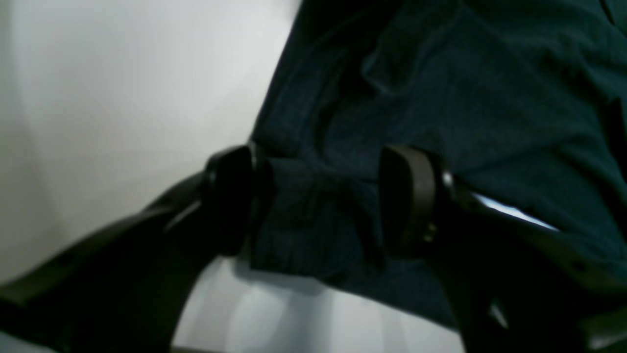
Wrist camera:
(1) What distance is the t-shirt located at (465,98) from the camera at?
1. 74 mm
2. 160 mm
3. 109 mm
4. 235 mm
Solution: 2
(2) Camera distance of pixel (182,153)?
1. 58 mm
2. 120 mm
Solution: 2
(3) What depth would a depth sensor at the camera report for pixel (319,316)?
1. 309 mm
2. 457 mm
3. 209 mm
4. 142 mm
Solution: 4
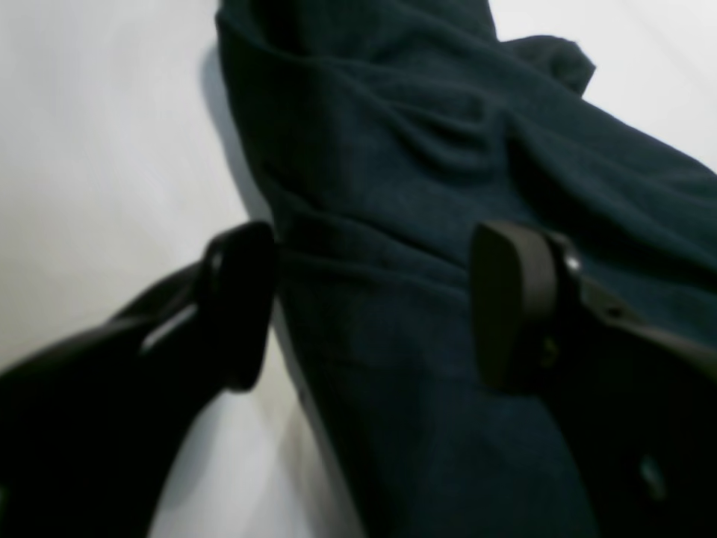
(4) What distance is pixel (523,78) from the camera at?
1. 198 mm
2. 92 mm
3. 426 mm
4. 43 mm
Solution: 1
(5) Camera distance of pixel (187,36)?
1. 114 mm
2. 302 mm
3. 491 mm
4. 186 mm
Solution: 4
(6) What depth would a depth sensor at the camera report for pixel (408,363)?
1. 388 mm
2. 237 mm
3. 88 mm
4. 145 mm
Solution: 4
